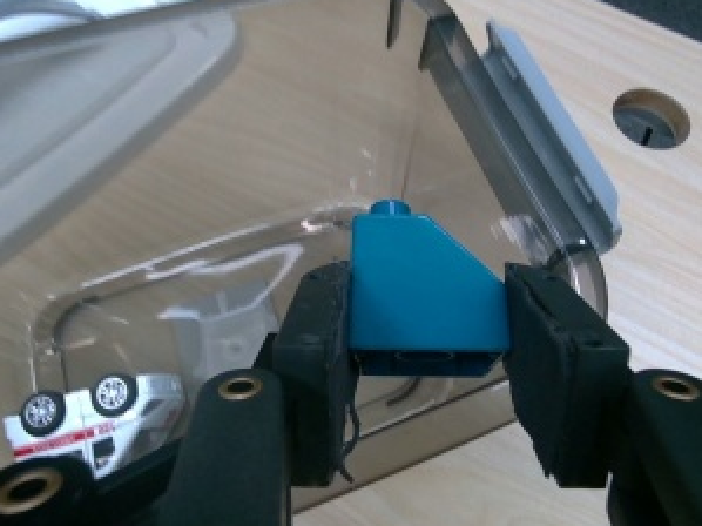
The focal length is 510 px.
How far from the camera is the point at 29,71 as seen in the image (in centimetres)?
17.6

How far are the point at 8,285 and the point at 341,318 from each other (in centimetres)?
26.4

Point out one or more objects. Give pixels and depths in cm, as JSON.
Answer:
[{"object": "white toy car", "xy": [92, 416], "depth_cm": 20.6}, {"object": "grey latch", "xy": [552, 130], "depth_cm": 15.7}, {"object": "blue sloped brick", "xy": [426, 297], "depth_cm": 10.6}]

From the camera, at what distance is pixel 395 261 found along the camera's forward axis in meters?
0.11

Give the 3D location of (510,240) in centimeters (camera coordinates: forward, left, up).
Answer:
(16.6, -5.3, 0.7)

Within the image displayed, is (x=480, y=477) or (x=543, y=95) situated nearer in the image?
(x=543, y=95)

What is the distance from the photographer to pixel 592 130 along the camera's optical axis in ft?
1.02

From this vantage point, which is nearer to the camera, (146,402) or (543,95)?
(543,95)

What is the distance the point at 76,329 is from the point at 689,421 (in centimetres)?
27.6

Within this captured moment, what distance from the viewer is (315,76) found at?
213 millimetres

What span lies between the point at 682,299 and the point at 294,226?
0.21 m

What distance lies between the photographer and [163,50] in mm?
184

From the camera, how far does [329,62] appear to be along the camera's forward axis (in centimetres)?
20.7

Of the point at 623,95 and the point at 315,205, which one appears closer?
the point at 315,205

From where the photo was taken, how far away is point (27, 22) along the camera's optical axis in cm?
31.4

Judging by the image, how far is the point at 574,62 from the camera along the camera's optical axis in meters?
0.34

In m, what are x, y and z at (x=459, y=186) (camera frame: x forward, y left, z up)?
(0.194, -0.042, 0.029)

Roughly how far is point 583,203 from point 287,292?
16.5 centimetres
